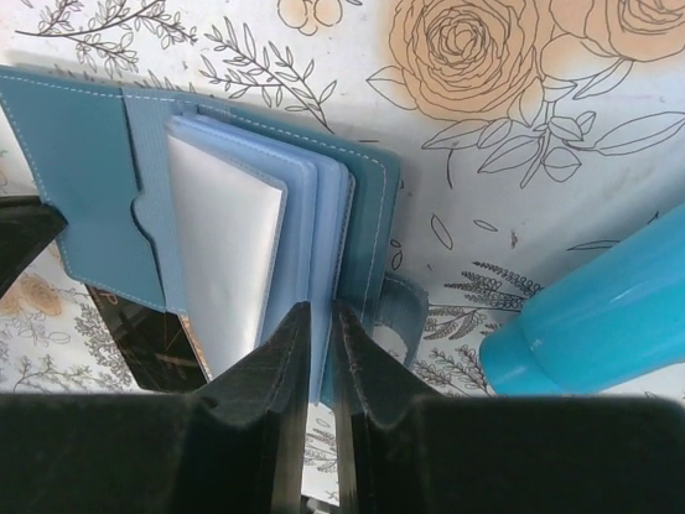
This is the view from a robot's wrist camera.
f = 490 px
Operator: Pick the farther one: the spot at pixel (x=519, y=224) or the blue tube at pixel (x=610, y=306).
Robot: spot at pixel (x=519, y=224)
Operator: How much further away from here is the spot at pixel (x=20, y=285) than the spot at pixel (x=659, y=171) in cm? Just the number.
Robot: 13.7
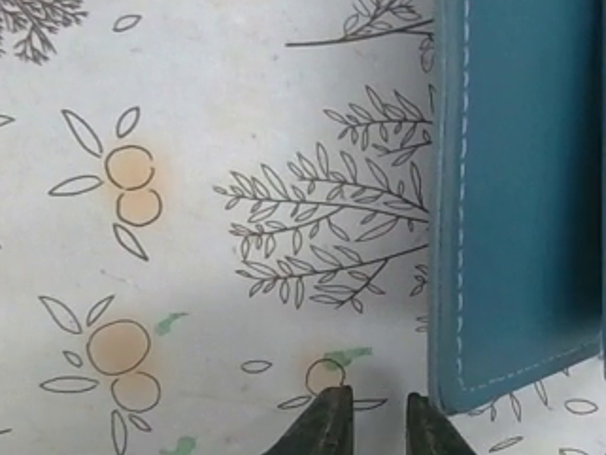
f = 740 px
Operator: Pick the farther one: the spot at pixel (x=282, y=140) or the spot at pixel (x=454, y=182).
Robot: spot at pixel (x=282, y=140)
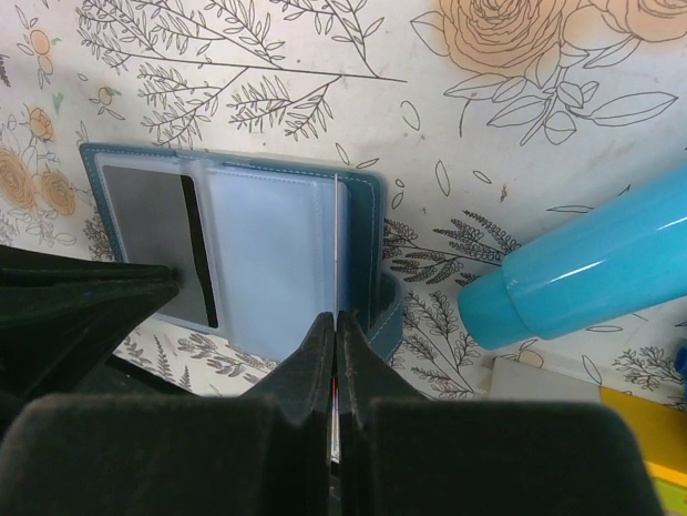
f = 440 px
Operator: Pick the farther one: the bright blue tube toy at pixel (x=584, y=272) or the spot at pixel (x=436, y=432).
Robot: bright blue tube toy at pixel (x=584, y=272)
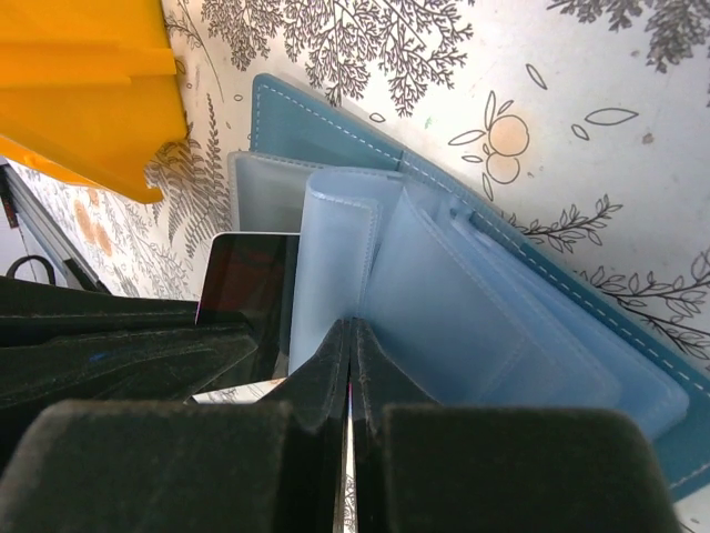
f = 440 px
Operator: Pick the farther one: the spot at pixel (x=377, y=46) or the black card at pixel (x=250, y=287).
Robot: black card at pixel (x=250, y=287)
